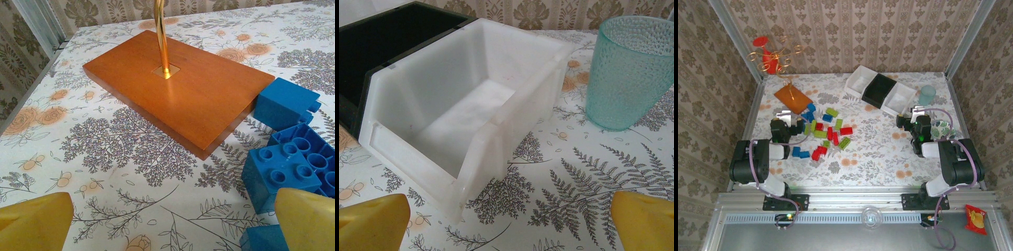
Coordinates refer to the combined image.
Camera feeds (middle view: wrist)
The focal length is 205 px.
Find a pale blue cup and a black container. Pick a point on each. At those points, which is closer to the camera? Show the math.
Pale blue cup: pixel (629, 70), depth: about 16.1 cm
Black container: pixel (386, 42), depth: about 26.9 cm
Depths: 16.1 < 26.9
Answer: pale blue cup
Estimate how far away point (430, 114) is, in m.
0.23
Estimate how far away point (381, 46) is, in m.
0.27
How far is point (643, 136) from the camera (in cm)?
21.9
